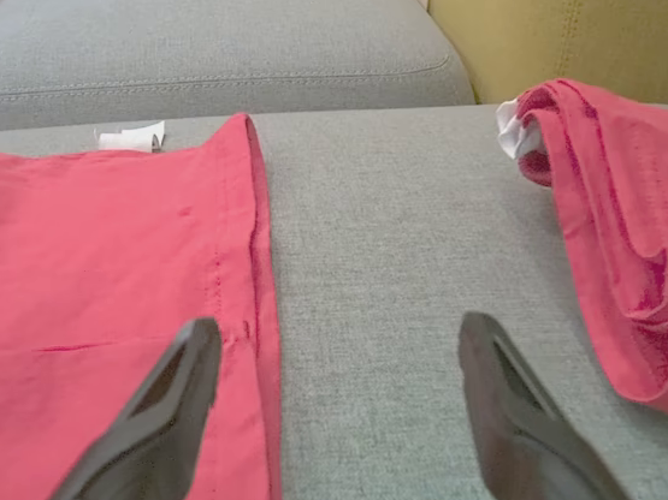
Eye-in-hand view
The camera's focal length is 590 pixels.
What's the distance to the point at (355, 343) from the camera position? 18.6 centimeters.
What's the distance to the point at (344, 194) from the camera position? 26.6 centimeters.
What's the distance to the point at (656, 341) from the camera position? 17.2 centimeters.
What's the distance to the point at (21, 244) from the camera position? 22.1 centimeters.
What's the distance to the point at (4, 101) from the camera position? 52.4 centimeters.
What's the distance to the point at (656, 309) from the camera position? 15.9 centimeters.
